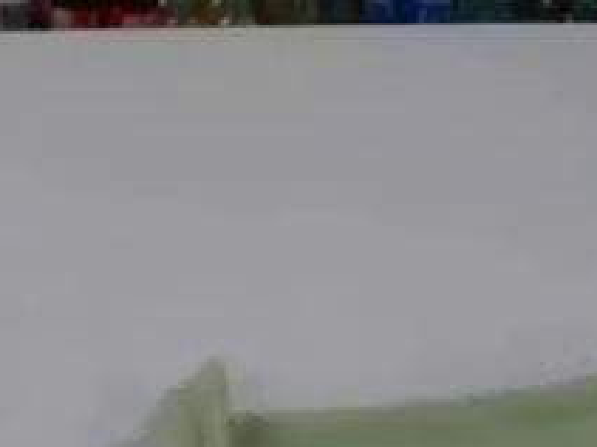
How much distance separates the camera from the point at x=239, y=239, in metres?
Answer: approx. 0.327 metres
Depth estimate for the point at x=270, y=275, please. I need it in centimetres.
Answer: approx. 31.3 centimetres
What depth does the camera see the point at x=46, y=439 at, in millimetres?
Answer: approx. 242 millimetres
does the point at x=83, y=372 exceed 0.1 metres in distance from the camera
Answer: yes
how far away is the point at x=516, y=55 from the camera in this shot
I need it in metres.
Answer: approx. 0.481 metres
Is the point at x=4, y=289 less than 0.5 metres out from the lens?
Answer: yes
